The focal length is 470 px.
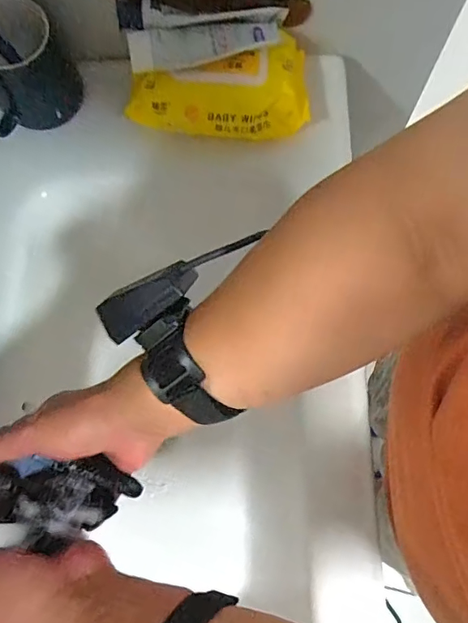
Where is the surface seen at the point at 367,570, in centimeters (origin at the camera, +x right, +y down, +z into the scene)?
(12.2, 23.7, 40.4)

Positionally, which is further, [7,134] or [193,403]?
[7,134]

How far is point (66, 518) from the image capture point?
314 mm

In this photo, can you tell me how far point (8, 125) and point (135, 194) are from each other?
0.453ft

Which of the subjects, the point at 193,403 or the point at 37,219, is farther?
the point at 37,219

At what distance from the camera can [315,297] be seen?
0.252m

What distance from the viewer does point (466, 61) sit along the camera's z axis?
0.622 metres

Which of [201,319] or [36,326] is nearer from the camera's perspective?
[201,319]

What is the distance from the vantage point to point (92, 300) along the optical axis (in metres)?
0.538

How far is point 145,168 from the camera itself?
1.753 ft

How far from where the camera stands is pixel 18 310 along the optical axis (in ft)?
1.675

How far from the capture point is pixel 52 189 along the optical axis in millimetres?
520

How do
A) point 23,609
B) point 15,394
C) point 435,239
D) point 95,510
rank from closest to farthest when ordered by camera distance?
point 435,239
point 23,609
point 95,510
point 15,394

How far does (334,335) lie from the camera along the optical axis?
25.7cm

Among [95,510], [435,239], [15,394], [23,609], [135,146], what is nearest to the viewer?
[435,239]

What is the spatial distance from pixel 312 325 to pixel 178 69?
33.6 centimetres

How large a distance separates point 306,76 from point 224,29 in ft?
0.311

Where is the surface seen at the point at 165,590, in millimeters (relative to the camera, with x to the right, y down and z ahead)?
(-43, 175, 279)

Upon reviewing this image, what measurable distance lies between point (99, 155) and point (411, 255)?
0.403 meters

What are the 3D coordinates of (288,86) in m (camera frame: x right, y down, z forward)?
(0.054, -0.220, 0.488)

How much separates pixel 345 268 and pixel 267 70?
32.3 centimetres

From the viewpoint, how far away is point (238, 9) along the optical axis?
1.621 feet

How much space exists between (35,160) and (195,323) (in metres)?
0.338
